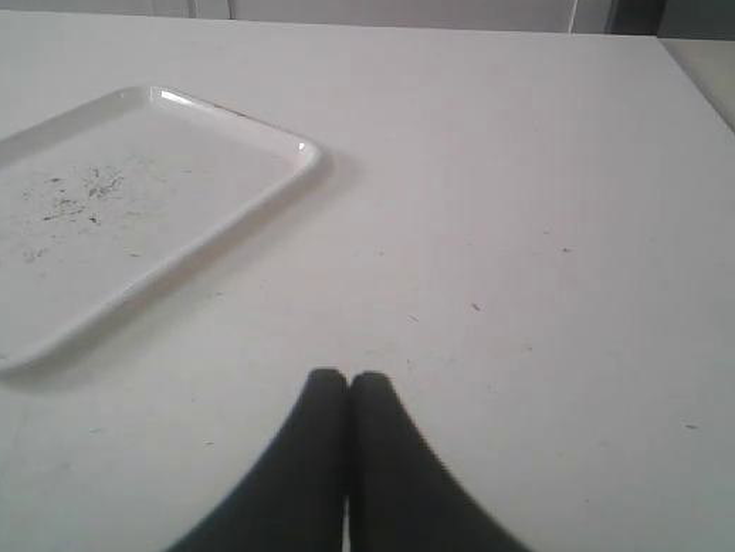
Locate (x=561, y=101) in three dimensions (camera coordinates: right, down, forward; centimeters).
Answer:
(15.7, -14.2, 56.8)

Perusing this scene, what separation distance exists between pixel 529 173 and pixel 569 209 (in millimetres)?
45

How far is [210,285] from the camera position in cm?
37.5

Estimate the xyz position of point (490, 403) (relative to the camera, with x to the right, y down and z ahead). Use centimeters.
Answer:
(5.5, 5.8, 32.2)

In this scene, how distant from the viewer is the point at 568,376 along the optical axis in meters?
0.338

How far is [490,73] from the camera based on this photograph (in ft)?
1.991

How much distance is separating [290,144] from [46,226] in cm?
16.7

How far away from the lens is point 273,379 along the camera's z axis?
12.87 inches

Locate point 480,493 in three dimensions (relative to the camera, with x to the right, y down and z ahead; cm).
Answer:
(4.5, 8.6, 28.7)

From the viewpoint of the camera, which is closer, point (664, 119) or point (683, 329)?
point (683, 329)

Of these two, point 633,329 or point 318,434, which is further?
point 633,329

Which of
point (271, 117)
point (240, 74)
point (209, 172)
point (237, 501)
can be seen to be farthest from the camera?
point (240, 74)

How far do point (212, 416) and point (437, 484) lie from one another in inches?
9.47

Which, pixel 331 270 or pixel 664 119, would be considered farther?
pixel 664 119

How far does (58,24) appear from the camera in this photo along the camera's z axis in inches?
25.80

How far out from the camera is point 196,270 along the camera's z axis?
38.3 centimetres

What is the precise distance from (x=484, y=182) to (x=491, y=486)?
232 millimetres

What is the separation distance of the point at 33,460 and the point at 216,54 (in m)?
0.426

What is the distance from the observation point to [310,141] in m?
0.479

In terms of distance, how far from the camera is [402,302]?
1.218ft

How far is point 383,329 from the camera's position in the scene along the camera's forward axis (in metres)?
0.355

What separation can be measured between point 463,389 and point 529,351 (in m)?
0.044

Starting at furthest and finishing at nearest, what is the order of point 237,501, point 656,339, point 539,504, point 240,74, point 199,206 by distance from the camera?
1. point 240,74
2. point 199,206
3. point 656,339
4. point 539,504
5. point 237,501
